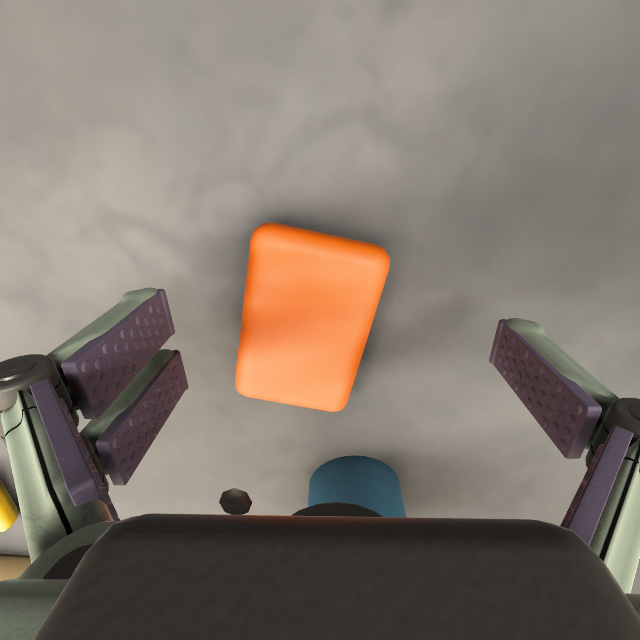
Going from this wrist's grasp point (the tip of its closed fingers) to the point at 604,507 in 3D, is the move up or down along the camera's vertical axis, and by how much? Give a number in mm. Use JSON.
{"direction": "down", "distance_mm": 26}

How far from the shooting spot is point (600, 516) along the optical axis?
0.060 metres

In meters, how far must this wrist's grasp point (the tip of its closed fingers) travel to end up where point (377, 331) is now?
0.048

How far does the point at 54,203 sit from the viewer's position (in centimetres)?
14.9

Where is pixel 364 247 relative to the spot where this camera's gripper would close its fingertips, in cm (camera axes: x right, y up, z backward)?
(1.3, 3.7, -0.8)

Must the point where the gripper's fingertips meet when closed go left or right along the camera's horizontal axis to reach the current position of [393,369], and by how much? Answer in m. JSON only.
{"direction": "right", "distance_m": 0.034}

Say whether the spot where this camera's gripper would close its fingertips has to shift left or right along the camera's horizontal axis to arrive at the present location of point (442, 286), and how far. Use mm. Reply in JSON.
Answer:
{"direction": "right", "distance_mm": 52}

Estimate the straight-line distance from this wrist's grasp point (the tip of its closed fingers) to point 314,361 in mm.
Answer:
32

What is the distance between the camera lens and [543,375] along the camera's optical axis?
0.101 metres

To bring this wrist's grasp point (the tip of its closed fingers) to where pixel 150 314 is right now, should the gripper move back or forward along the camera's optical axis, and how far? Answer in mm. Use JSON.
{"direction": "back", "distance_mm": 17}

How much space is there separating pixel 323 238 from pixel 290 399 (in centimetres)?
8.2

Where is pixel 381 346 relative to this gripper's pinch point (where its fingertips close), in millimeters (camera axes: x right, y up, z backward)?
(27, -6, -45)

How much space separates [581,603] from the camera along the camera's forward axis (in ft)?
0.056

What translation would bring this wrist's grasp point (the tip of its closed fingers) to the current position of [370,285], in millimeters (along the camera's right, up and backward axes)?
(16, 22, -11)

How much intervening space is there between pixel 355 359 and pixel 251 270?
0.062 meters

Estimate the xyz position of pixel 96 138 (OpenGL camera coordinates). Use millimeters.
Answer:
(-89, 72, -137)

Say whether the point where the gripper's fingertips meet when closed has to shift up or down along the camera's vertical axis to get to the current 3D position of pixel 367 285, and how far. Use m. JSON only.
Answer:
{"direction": "up", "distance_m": 0.022}

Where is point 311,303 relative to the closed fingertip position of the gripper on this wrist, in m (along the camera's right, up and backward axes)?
(-0.009, 0.015, -0.015)

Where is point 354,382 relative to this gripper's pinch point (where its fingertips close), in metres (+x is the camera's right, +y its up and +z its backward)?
(0.014, -0.027, -0.056)

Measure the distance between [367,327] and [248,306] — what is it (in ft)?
0.176
